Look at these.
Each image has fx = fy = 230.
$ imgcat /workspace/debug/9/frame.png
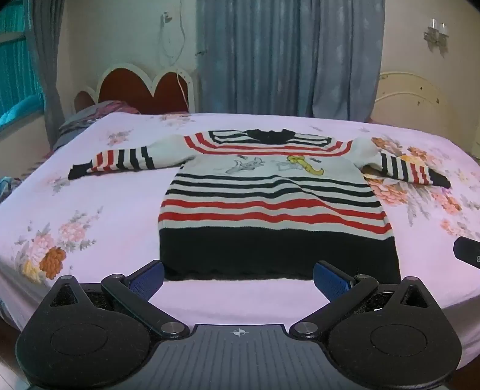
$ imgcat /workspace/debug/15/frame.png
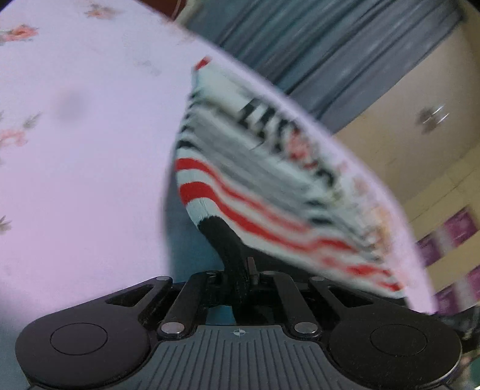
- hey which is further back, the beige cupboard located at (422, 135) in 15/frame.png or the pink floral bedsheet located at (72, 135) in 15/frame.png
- the beige cupboard
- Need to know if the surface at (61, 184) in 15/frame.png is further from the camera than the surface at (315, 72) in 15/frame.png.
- no
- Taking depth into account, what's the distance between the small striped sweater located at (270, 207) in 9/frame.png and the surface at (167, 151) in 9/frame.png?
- 14.2 inches
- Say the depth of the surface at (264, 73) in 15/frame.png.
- 63.3 inches
